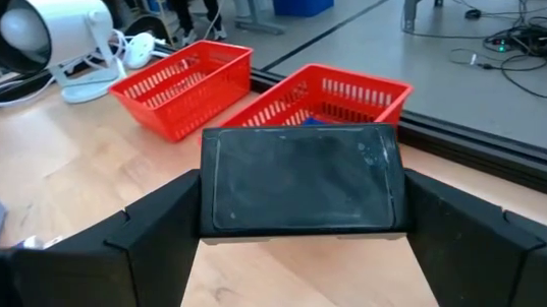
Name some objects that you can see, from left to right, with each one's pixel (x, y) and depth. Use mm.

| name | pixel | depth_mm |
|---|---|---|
| red plastic basket | [179, 93] | 344 |
| red plastic basket | [322, 94] | 344 |

